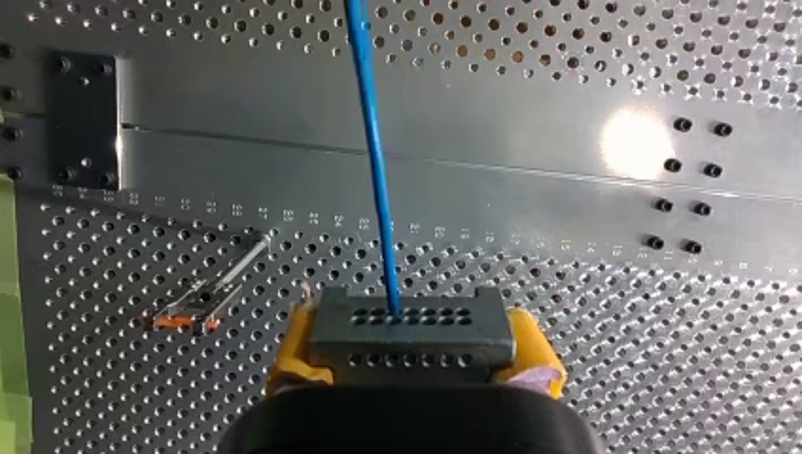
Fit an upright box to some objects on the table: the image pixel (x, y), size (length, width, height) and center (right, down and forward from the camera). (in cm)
1. metal tool with orange tip: [203, 305], [7.4, 2.6, 16.2], [-11.4, 3.3, 37.5] cm

